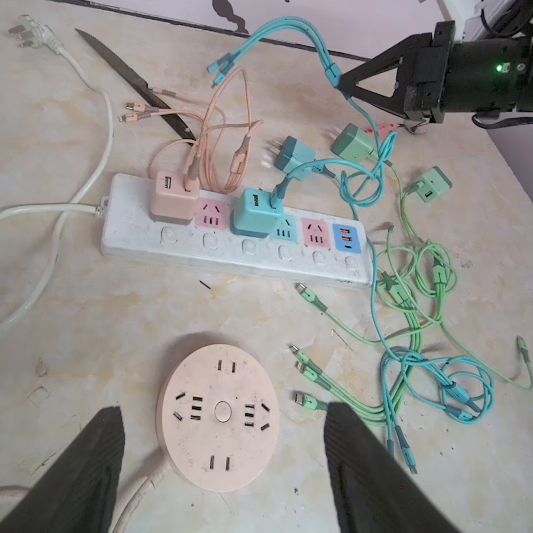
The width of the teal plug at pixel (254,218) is 4.6 centimeters.
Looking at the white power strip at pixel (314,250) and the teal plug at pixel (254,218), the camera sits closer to the teal plug.
